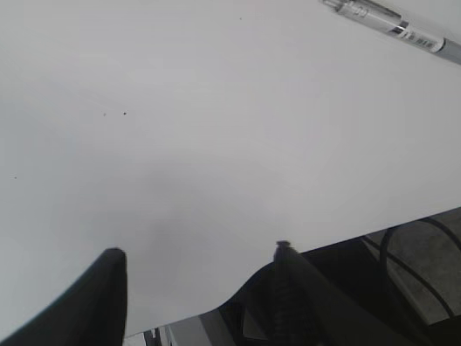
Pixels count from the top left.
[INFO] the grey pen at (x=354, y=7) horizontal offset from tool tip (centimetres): 11 right
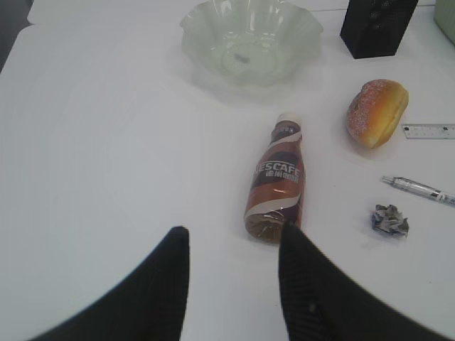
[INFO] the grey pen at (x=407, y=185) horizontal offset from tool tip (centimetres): 21 right
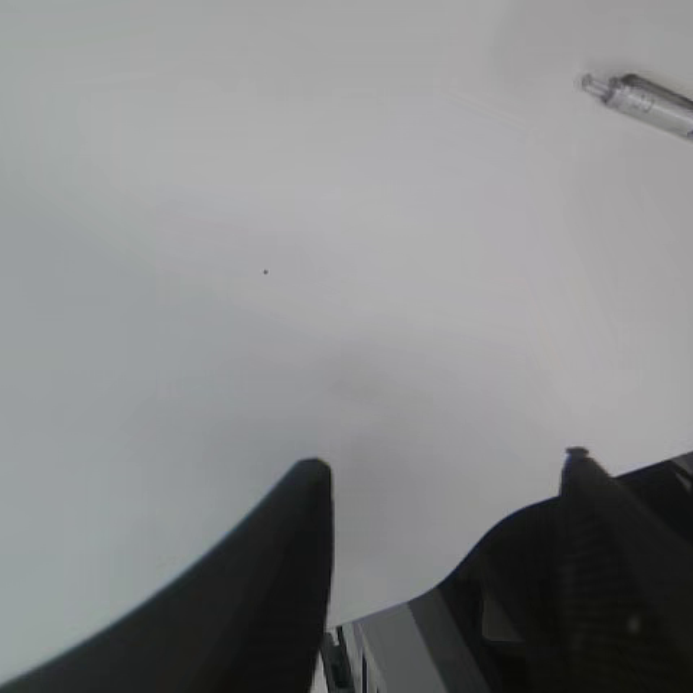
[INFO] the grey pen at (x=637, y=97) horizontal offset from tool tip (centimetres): 8 right
